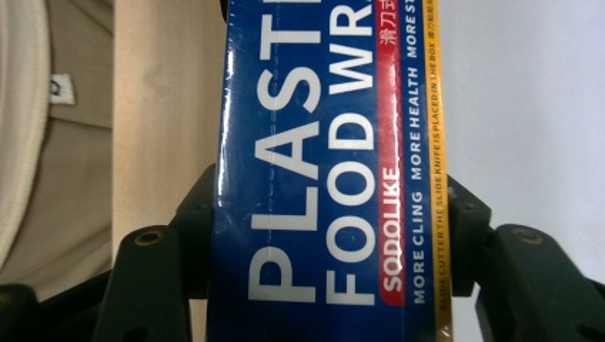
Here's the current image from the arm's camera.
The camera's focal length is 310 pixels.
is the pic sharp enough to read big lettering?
Yes, the large lettering is easy to read, though the image is a bit soft and grainy.
Would you say point (343, 185) or point (468, 161) is farther from the camera?
point (468, 161)
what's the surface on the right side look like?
plain, smooth and whitish
Can you tell how far point (594, 181) is from the camera in meters? Digits only.
0.178
Of the two, the box near (314, 91) and point (555, 133), which is closest to the camera?
box near (314, 91)
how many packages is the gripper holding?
just one
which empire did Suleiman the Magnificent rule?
the Ottoman Empire
Please determine how far apart point (383, 272) and the box near (314, 91) are. Answer in meters. Digits only.
0.045
